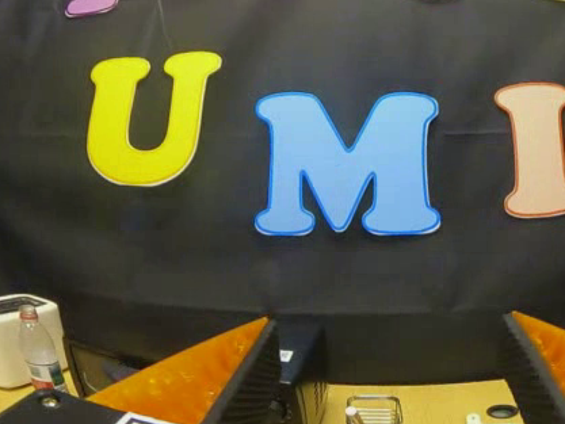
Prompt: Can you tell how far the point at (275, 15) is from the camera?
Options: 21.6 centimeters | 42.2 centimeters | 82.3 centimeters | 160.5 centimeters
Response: 82.3 centimeters

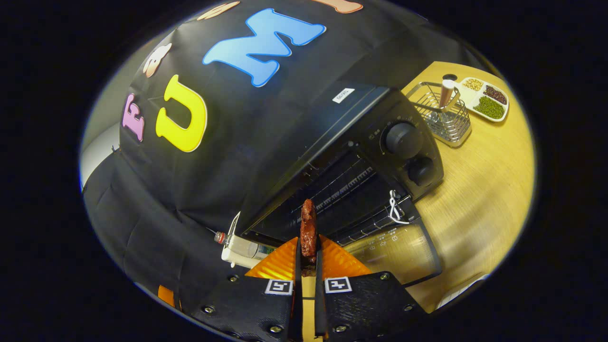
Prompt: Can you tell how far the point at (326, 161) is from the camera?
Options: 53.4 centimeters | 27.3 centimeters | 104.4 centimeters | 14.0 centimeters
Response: 14.0 centimeters

